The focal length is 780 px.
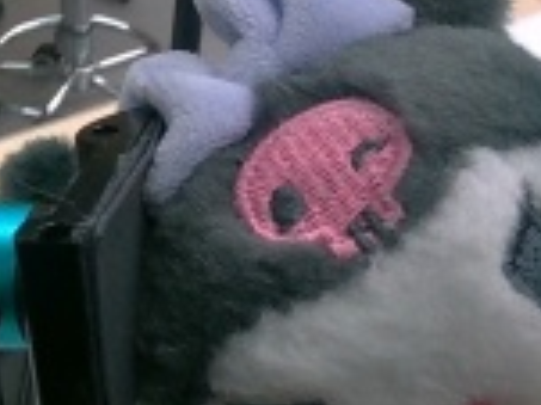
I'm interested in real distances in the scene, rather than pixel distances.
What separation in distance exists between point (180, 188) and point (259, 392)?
25 mm

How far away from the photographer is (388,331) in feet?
0.261

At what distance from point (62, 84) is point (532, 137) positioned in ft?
4.635

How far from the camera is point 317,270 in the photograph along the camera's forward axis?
8.3 cm

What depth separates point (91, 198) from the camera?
0.082 m

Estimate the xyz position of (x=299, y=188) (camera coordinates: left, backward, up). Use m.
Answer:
(-0.003, -0.087, 0.002)

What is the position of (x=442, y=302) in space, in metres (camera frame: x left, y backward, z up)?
(-0.018, -0.079, -0.010)

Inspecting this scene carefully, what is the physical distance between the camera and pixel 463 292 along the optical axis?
0.079 metres

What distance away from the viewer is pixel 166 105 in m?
0.096

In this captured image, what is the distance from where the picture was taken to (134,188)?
8.8 cm

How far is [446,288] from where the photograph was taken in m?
0.079

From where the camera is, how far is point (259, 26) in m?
0.101

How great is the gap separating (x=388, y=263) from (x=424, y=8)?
0.045m

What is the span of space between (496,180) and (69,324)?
4.6 centimetres

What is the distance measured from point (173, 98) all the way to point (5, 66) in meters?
1.440

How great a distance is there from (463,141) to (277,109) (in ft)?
0.074

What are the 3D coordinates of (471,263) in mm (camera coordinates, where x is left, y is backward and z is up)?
(-21, -79, -6)

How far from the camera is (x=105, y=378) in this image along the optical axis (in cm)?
8.0
